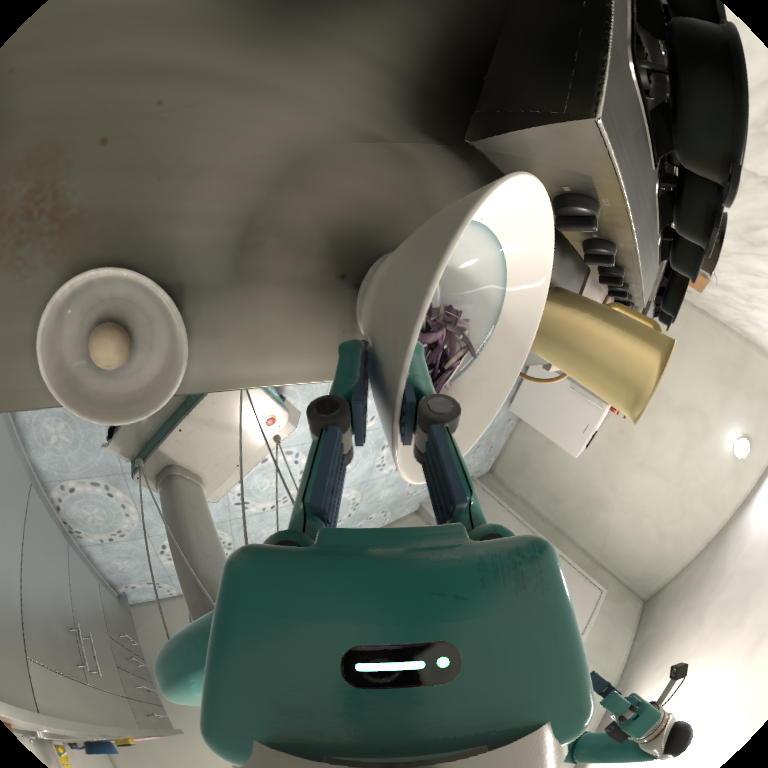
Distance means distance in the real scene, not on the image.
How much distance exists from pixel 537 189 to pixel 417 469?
17.1cm

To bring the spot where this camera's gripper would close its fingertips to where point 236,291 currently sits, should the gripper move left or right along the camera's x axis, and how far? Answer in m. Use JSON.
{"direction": "left", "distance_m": 0.086}

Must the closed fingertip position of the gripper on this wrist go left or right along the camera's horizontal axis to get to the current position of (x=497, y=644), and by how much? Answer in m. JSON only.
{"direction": "right", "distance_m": 0.020}

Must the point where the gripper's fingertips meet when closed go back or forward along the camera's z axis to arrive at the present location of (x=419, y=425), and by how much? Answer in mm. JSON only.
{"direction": "back", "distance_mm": 31}

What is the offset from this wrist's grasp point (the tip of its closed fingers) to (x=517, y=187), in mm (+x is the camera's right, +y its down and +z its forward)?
(68, -96, -15)

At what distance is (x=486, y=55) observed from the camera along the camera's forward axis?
5.69 inches

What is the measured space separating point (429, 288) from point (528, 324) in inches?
7.08

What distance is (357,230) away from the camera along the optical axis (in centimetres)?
18.8

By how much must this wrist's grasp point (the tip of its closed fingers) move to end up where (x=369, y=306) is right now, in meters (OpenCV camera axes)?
(-0.006, -0.037, 0.015)

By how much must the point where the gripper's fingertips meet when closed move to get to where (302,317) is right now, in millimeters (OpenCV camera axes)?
(-54, -43, 63)

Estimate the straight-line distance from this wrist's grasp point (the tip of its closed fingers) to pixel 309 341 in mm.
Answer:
96

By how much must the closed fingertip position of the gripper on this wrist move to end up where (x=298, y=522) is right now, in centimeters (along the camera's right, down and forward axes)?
(-2.2, 4.0, -6.1)

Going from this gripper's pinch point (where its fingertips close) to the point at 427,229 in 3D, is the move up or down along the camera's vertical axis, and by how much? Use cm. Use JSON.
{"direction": "up", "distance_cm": 6.0}

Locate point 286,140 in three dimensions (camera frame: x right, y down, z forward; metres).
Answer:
(-0.054, -0.136, 0.128)

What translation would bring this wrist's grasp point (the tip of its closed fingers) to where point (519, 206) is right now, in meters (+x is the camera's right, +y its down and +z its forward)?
(0.081, -0.102, 0.011)

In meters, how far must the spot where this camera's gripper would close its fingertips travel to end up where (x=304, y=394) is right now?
1.155

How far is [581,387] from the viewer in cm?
219.5

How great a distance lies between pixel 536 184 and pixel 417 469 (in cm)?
17.0

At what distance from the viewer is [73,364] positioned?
0.104 m

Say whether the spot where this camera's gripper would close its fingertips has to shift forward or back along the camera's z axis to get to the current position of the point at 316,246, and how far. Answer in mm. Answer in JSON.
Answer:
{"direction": "forward", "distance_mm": 41}
